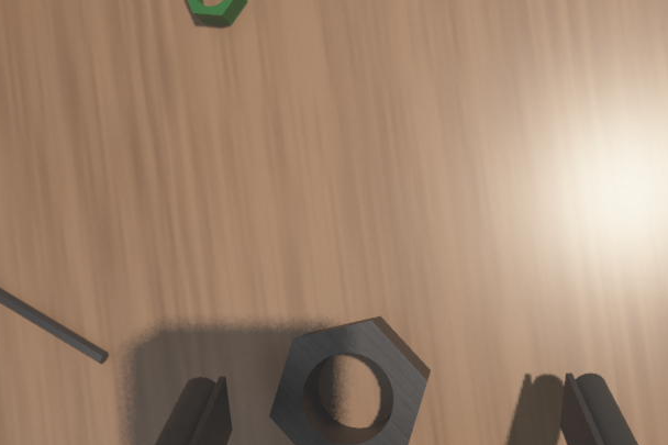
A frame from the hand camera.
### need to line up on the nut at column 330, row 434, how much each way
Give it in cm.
left 1.6 cm / down 1.4 cm

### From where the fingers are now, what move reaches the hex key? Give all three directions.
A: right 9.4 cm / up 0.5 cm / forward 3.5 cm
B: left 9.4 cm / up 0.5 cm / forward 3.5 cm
B

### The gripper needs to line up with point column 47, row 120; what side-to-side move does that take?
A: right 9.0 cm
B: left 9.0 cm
B

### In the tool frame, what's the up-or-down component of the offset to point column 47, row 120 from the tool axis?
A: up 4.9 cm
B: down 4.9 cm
A

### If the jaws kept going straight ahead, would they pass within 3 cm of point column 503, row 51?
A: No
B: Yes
A

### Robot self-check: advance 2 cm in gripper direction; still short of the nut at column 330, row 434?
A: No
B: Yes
A

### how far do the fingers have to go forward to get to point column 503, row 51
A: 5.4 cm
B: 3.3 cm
A

